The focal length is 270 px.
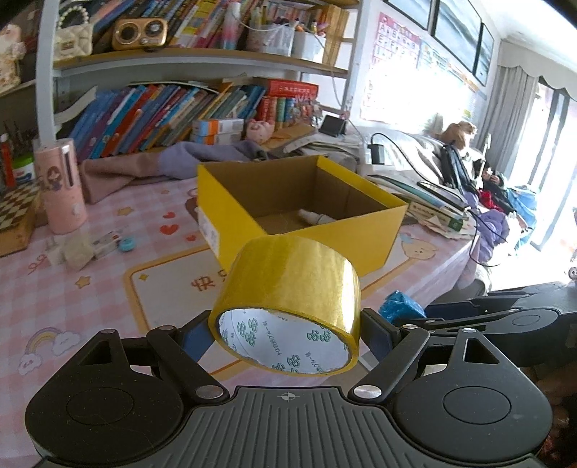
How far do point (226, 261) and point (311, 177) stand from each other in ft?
0.849

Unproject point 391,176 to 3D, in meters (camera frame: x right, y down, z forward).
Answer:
(0.279, -0.200, 0.693)

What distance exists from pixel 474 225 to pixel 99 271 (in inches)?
33.43

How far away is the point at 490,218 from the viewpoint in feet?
4.497

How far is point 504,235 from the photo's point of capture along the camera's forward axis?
1351mm

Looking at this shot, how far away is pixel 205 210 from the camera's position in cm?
39.0

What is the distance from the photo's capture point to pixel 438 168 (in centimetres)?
159.8

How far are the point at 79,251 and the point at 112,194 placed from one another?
257 mm

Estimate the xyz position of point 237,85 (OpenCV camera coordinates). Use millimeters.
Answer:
(-165, -511, 725)

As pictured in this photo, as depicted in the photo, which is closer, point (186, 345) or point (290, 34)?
point (186, 345)

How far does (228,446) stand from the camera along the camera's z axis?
4.2 cm

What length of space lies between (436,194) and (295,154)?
42.2 cm

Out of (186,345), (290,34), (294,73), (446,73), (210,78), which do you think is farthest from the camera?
(446,73)

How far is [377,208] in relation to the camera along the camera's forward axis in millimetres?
417

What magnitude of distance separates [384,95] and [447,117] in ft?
3.537

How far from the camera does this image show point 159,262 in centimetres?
36.8

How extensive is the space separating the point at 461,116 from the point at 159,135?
9.040 feet

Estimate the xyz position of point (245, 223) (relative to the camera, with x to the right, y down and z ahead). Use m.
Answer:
(-0.047, -0.026, 0.280)

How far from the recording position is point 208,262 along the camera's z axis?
0.385m

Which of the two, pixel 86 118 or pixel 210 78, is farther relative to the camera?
pixel 210 78

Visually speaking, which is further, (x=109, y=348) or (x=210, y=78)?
(x=210, y=78)

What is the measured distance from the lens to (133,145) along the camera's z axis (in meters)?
0.627

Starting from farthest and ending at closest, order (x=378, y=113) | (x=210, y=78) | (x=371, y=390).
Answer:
1. (x=378, y=113)
2. (x=210, y=78)
3. (x=371, y=390)
